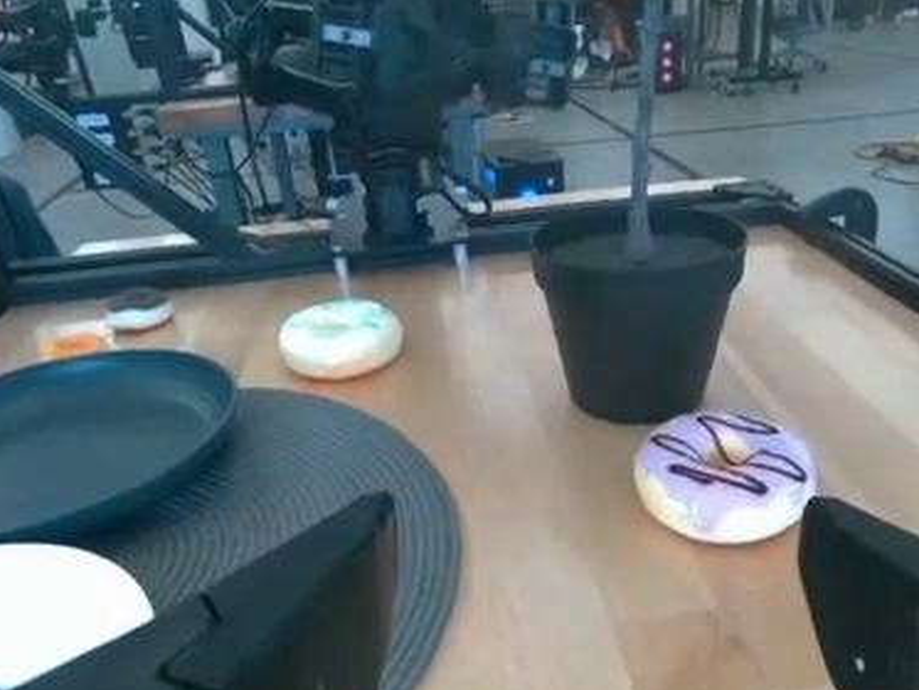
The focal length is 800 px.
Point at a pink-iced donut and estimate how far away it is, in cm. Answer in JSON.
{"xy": [723, 466], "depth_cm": 36.5}
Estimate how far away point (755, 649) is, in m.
0.30
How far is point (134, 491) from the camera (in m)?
0.38
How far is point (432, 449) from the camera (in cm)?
44.8
